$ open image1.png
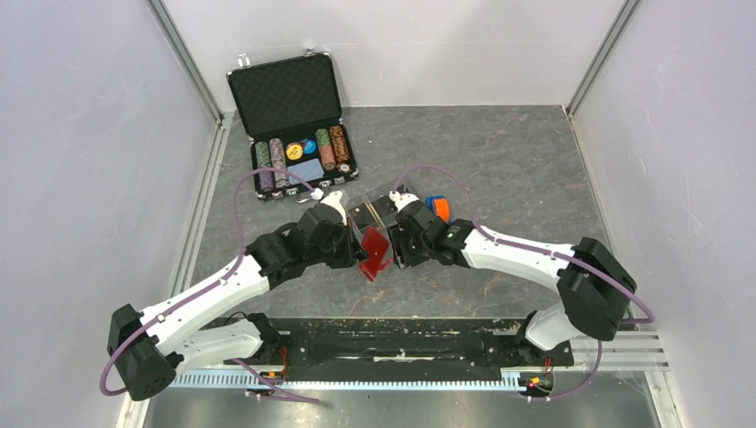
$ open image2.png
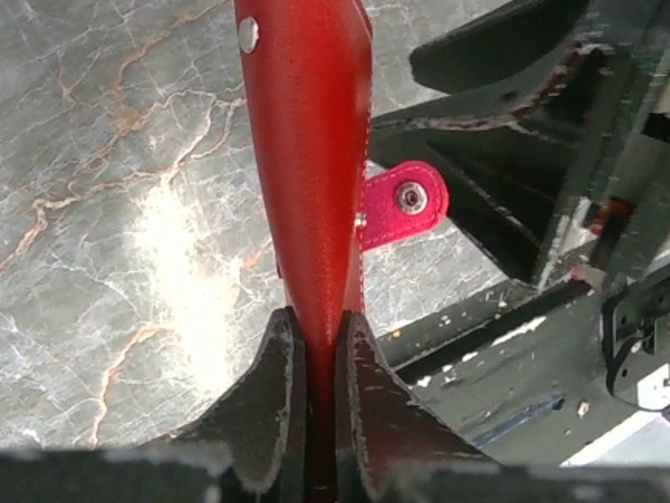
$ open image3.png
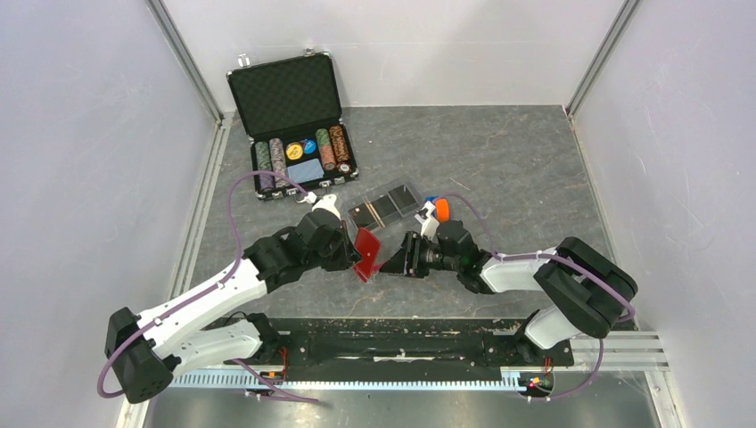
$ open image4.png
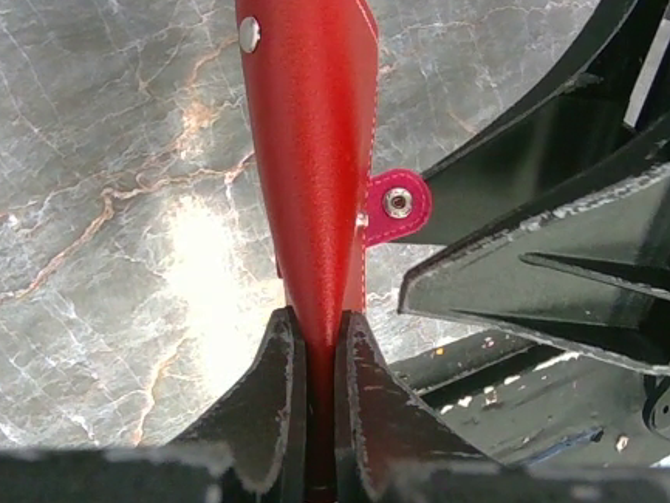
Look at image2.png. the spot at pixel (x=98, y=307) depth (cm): 26.6
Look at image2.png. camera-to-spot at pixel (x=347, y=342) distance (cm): 12.1
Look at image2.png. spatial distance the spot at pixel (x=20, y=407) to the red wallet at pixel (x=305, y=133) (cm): 19.7
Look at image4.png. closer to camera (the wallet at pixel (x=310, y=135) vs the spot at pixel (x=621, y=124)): wallet at pixel (x=310, y=135)
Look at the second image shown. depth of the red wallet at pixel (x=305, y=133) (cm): 12.3
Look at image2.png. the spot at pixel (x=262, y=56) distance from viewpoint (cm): 12.4
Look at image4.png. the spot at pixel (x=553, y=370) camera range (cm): 39.3
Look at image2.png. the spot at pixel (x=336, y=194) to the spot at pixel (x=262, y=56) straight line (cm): 2.9
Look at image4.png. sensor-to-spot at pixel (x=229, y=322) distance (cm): 28.7
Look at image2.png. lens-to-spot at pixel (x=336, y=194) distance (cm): 12.4
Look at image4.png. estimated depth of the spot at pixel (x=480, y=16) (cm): 31.2
